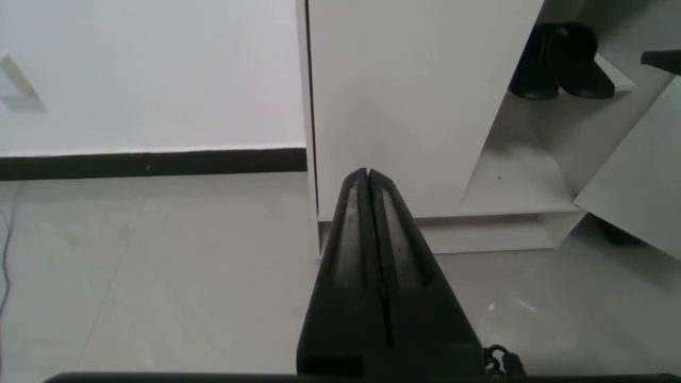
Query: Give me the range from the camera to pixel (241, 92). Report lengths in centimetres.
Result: about 60.8 centimetres
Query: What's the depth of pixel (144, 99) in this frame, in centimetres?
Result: about 60.7 centimetres
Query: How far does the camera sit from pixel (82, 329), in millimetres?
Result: about 540 millimetres
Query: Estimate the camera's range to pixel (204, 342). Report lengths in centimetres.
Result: about 53.0 centimetres
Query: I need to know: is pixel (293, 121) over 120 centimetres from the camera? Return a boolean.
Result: false
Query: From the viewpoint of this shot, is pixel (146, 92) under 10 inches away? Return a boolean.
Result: false
